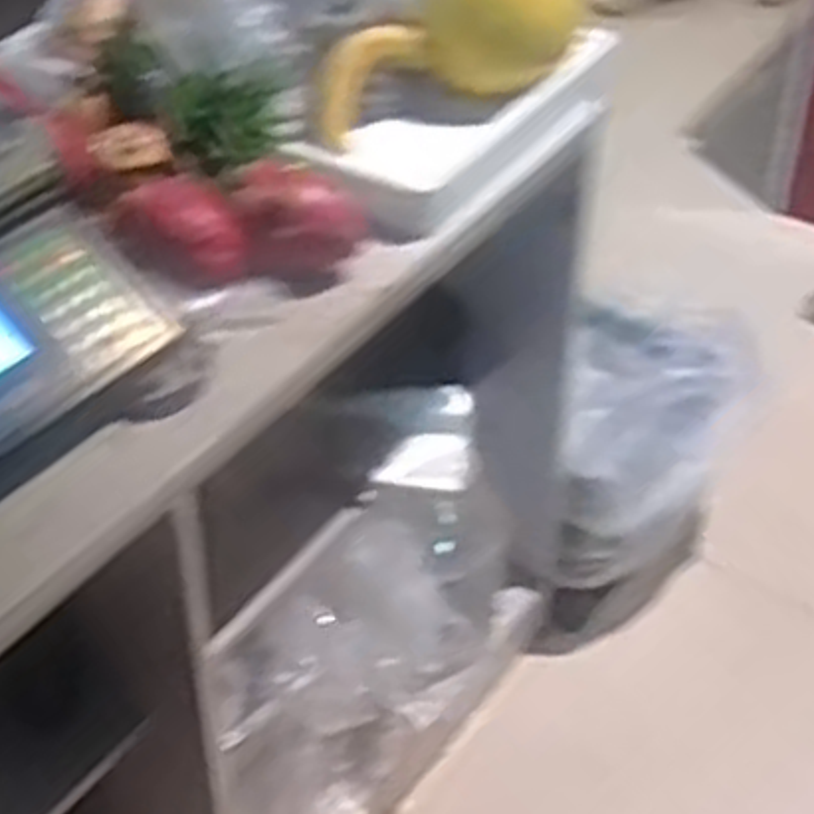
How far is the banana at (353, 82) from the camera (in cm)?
137.1
